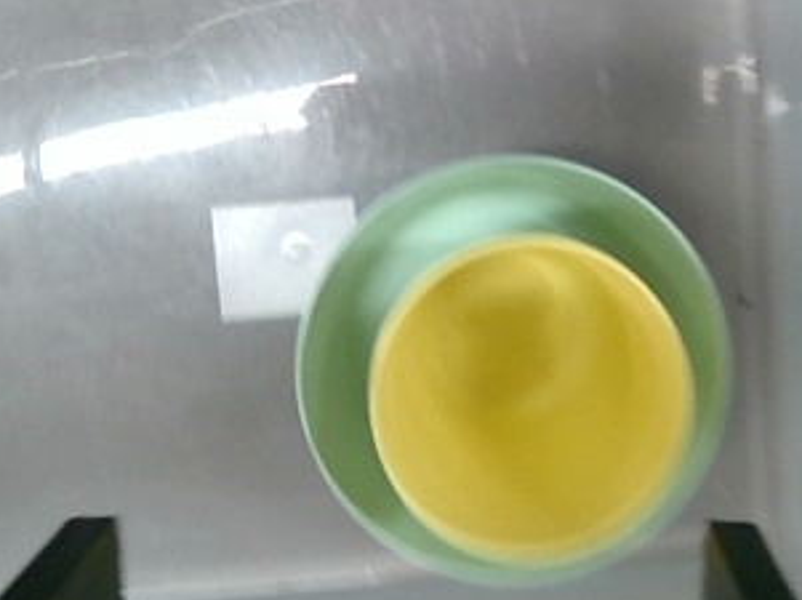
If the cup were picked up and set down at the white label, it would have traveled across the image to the left.
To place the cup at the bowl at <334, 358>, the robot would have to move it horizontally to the left in the image.
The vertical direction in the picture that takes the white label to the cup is down.
